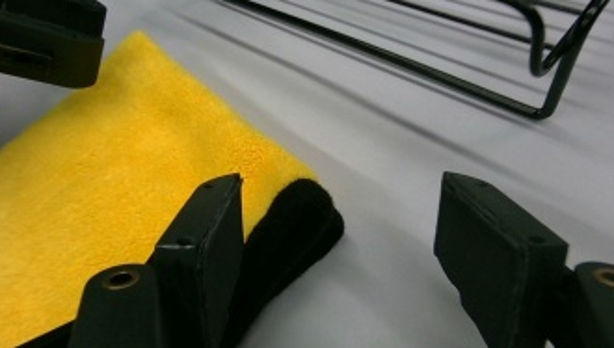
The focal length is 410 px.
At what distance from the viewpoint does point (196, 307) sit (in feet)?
0.23

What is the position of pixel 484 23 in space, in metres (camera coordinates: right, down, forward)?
(0.079, -0.067, 0.180)

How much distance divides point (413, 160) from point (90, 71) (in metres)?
0.14

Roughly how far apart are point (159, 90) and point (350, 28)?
98 mm

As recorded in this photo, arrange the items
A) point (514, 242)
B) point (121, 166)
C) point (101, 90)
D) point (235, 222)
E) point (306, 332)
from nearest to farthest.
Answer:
point (514, 242) → point (235, 222) → point (306, 332) → point (121, 166) → point (101, 90)

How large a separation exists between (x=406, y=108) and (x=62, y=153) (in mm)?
157

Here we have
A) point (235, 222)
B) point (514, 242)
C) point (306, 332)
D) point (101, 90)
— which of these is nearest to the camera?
point (514, 242)

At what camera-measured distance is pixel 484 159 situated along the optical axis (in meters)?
0.14

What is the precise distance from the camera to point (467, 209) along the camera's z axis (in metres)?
0.08

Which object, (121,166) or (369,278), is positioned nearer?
(369,278)

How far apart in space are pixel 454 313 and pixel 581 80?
103 mm

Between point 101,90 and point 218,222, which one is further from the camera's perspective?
point 101,90

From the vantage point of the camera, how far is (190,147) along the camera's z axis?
172mm

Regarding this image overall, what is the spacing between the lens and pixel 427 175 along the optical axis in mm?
144

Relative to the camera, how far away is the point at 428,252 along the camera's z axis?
0.13m

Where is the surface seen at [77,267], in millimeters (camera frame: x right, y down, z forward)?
(-84, 34, 146)

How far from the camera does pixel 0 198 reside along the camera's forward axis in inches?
7.13

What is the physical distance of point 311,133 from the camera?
0.17 m

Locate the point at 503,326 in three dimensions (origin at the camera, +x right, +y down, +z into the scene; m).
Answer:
(0.035, 0.027, 0.072)

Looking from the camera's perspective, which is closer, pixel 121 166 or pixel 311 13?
pixel 121 166

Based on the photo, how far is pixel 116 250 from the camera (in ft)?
0.48

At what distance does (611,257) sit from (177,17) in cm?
23.9
